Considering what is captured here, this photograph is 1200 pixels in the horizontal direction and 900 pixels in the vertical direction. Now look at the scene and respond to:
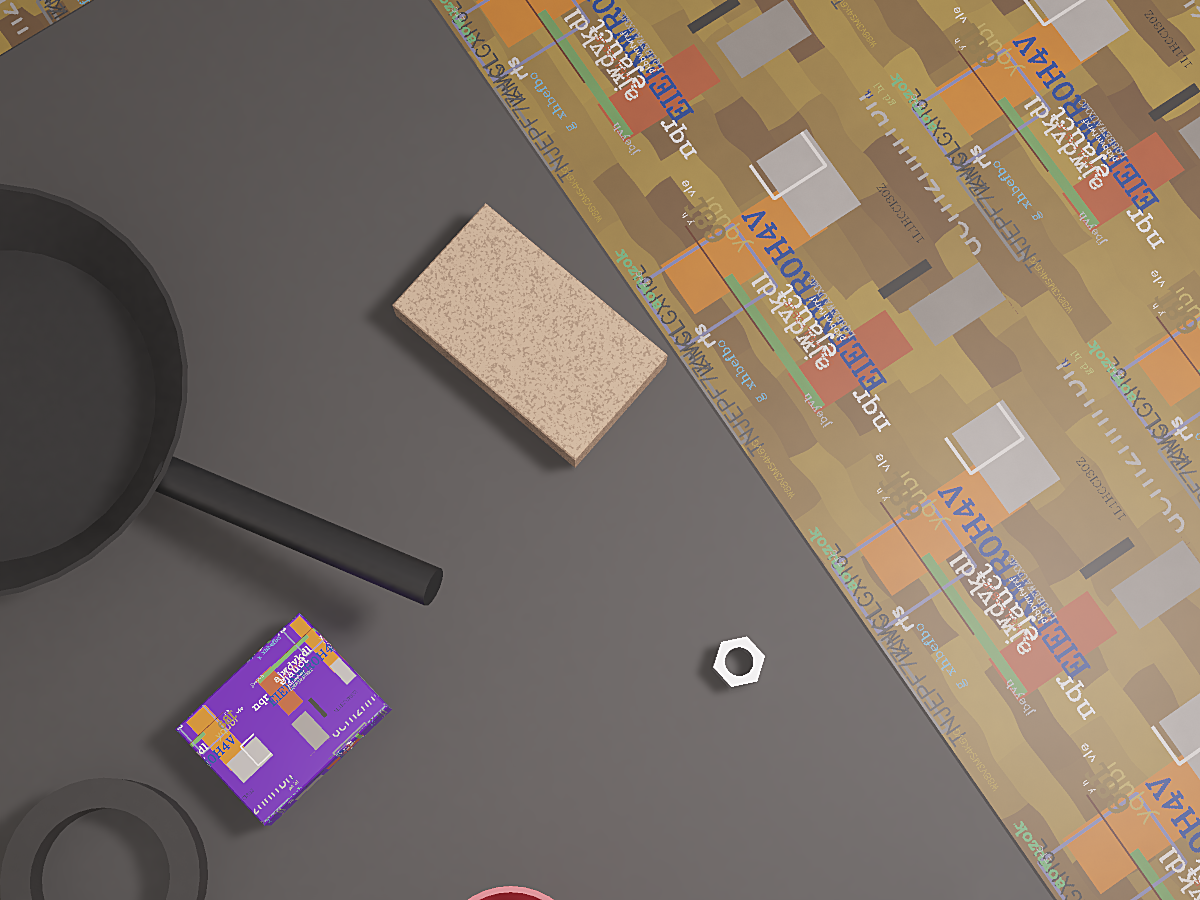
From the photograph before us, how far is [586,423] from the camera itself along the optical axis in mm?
1095

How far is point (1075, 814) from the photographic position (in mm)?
1697

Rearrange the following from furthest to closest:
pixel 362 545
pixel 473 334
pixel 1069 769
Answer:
pixel 1069 769, pixel 473 334, pixel 362 545

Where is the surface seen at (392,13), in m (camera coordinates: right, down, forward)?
(-0.126, -0.266, 1.169)

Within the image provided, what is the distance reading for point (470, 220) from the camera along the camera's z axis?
3.668 ft

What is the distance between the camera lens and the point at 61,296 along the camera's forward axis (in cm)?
112.8

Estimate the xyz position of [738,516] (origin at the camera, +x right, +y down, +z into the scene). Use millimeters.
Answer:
(80, 38, 1110)

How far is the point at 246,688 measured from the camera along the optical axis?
1.06 metres

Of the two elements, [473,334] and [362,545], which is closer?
[362,545]

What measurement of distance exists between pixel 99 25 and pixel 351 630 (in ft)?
1.32

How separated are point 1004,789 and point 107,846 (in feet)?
2.94

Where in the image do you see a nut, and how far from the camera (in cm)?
[749,650], 108.1 cm

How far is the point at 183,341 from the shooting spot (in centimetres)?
108.1

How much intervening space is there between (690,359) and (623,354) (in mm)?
676

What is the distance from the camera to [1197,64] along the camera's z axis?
183.6 centimetres

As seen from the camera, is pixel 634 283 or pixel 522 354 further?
pixel 634 283

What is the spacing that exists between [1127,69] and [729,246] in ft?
1.39

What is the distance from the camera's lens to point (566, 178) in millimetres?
1807
